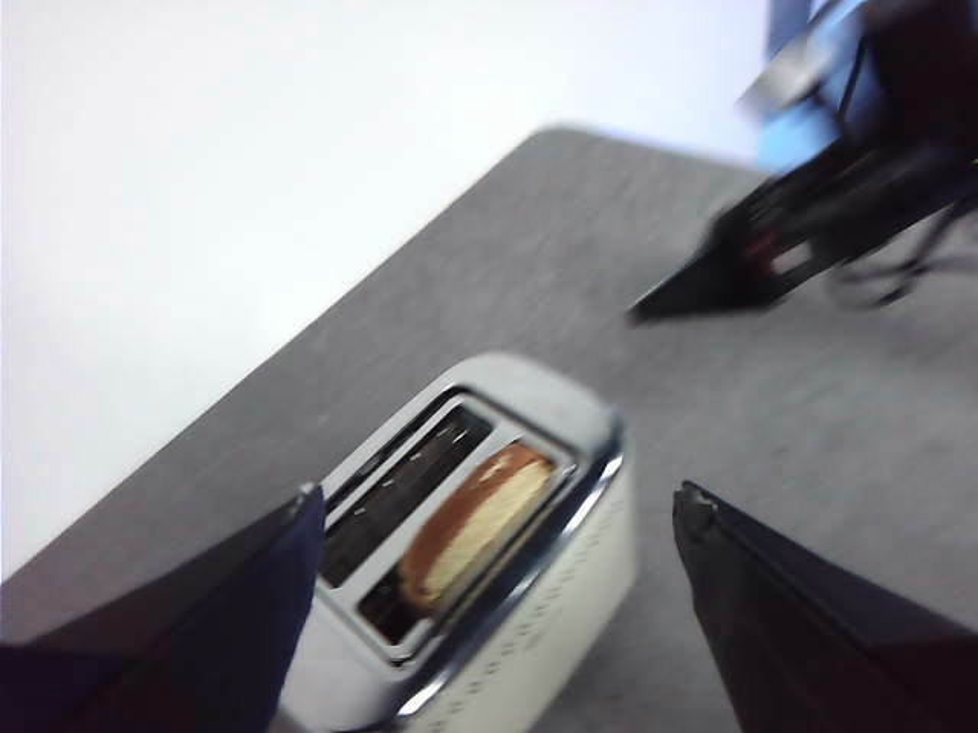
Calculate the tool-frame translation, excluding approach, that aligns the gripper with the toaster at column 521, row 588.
Go 1.2 cm to the right and 17.4 cm down.
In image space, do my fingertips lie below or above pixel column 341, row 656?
In the image, the fingertips are above pixel column 341, row 656.
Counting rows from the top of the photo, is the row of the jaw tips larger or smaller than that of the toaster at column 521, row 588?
The row number is smaller for the jaw tips.
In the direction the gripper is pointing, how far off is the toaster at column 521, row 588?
I'd say 19.7 cm.
